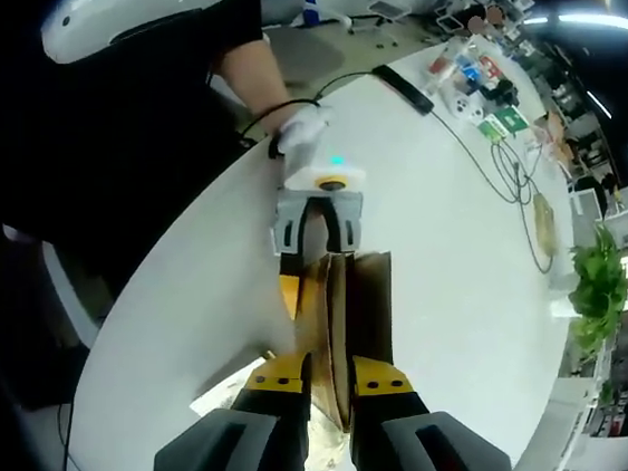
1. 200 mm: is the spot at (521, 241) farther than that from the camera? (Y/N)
Y
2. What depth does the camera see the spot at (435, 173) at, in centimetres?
Roughly 40.2 cm
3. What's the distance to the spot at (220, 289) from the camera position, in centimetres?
Roughly 25.8 cm
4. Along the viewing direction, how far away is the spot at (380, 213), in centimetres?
Roughly 34.2 cm
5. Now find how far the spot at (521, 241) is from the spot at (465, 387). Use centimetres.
Roughly 41.1 cm
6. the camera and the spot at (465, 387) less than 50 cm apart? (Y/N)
Y
